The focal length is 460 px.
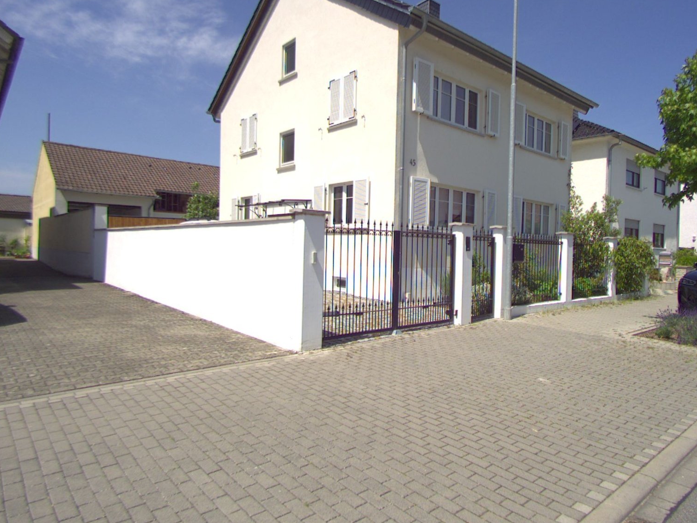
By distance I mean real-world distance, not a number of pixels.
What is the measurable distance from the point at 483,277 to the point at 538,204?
639 centimetres

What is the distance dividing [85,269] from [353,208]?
11.0 m

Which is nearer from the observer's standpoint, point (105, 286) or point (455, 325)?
point (455, 325)

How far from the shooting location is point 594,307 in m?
11.0

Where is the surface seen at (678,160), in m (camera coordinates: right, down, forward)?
(5.90, -1.74, 7.82)

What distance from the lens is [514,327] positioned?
8.31 metres

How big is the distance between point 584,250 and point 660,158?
621 cm

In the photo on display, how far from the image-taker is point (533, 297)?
10144 millimetres

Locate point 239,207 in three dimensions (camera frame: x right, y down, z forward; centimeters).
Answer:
(-412, -197, 1779)

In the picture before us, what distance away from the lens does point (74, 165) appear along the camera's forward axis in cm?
2610

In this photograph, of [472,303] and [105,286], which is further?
[105,286]

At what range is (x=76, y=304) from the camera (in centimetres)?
1006

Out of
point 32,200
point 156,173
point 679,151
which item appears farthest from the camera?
point 32,200

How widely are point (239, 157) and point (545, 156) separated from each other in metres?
11.2

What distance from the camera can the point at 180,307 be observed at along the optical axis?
968 cm

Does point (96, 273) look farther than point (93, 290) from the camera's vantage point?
Yes

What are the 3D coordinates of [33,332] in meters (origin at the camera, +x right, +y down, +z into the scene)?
(-4.65, 1.00, 7.18)

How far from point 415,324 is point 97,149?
27.7m

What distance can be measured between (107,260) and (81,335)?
28.1ft

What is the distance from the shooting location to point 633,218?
21.5 m

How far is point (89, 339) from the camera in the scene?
6761 mm

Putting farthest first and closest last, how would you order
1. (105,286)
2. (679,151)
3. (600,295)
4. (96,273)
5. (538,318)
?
(96,273)
(105,286)
(600,295)
(538,318)
(679,151)

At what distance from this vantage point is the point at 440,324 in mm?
8242
